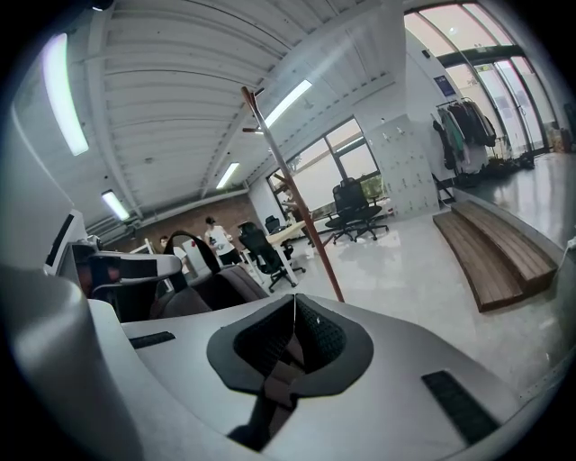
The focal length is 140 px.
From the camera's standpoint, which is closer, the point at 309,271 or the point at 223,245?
the point at 309,271

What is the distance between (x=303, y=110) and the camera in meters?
2.31

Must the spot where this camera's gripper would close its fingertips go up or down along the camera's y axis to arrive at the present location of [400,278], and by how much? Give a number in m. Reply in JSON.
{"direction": "down", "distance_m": 0.438}

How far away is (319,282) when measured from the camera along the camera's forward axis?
1767mm

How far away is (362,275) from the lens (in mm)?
1483

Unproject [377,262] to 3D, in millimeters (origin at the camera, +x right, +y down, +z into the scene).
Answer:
(1071, 421, 1551)

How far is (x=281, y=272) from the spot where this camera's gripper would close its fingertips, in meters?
2.19

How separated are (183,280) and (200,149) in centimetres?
300.0

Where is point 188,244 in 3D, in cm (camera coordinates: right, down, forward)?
(-286.3, 40.6, 314.8)

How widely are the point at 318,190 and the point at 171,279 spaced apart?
409.5cm

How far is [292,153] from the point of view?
3.83 m

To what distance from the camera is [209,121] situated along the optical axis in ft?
5.17

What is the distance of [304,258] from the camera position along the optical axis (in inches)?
108.74

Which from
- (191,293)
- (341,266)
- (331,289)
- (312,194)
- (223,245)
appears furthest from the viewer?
(312,194)

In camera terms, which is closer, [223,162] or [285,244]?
[285,244]

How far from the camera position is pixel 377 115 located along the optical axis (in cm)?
209.8

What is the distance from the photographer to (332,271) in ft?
2.10

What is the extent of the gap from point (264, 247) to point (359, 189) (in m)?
2.07

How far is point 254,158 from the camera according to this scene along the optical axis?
3.64 meters

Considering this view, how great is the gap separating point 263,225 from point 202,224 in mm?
2355

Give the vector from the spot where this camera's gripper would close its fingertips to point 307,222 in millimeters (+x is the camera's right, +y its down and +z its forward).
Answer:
(68, -83, 490)

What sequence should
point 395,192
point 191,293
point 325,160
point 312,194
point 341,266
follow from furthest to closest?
point 312,194 → point 325,160 → point 395,192 → point 341,266 → point 191,293

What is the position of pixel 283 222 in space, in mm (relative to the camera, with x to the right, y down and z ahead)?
(-361, -251, 5036)

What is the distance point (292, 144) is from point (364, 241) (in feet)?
10.23

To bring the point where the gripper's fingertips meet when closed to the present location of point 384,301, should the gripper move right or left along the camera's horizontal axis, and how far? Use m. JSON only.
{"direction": "right", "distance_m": 0.814}

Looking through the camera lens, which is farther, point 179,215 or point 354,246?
point 179,215

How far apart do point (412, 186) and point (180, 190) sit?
17.568 ft
